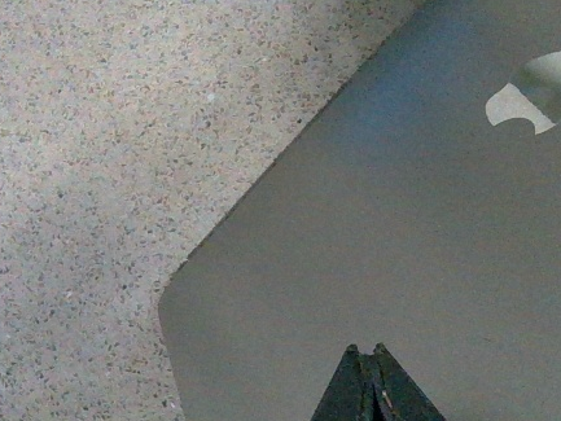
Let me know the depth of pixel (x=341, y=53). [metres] Approx. 0.252m.
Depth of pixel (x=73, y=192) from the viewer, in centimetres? Approx. 28.1cm.
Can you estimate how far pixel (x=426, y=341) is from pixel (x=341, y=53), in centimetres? Approx. 14.1cm.
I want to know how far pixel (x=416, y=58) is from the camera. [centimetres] Approx. 23.6cm.
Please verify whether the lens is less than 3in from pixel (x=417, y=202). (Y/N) N.
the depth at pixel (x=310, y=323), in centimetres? Approx. 21.4cm.
